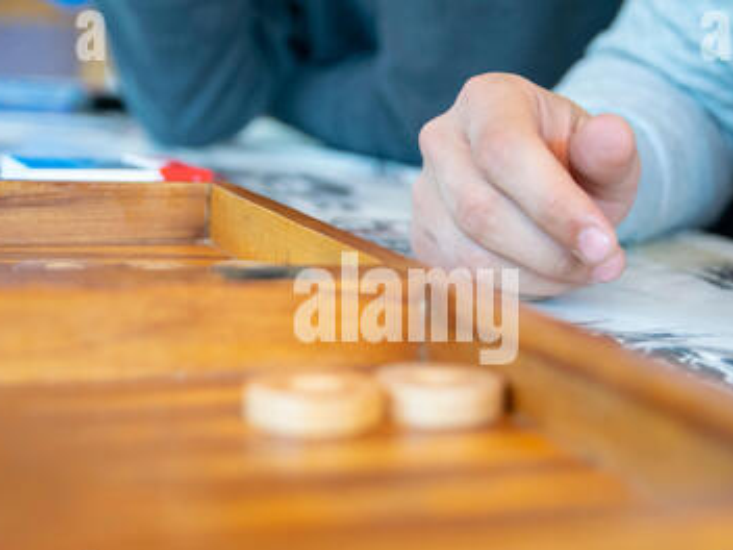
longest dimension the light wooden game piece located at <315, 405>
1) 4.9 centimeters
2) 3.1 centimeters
2) 3.1 centimeters
